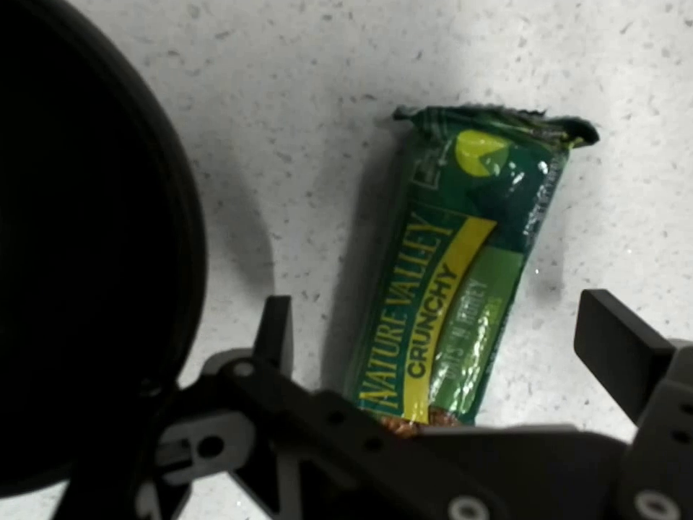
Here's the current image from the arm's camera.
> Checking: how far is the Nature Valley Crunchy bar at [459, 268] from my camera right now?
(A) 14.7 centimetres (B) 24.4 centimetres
(A) 14.7 centimetres
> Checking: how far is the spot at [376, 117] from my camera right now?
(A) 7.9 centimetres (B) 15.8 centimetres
(B) 15.8 centimetres
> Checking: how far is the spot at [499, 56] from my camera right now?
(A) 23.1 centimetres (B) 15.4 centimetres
(B) 15.4 centimetres
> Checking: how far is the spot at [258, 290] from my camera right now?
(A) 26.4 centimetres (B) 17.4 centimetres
(B) 17.4 centimetres
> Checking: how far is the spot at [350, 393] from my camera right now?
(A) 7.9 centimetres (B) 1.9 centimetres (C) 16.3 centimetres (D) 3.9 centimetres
(C) 16.3 centimetres
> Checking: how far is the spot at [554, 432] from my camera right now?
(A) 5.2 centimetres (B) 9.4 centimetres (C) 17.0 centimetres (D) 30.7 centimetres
(B) 9.4 centimetres
